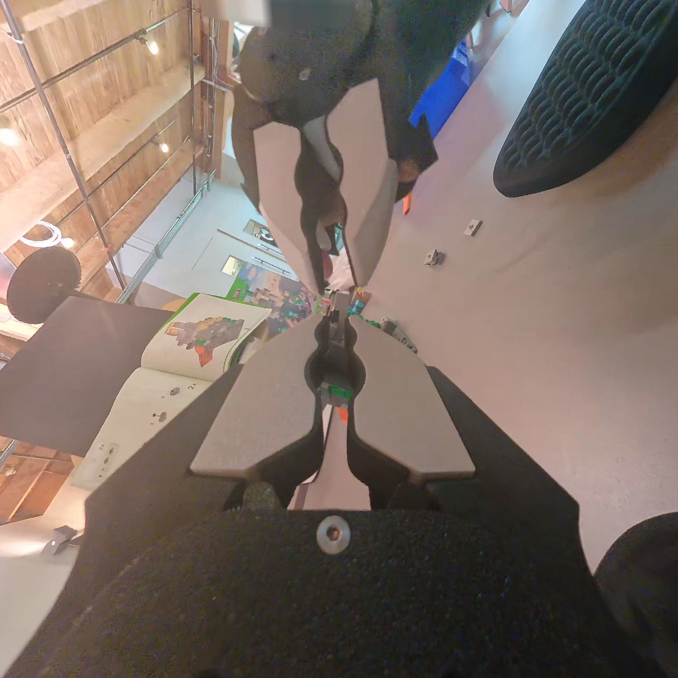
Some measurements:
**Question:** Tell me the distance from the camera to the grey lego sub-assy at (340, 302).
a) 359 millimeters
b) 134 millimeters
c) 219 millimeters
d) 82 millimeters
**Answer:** b

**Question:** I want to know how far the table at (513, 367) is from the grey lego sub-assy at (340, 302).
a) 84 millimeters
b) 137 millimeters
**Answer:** b

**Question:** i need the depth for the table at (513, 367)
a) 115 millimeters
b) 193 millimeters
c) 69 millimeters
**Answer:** b

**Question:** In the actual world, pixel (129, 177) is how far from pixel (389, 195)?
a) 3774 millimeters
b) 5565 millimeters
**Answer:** b

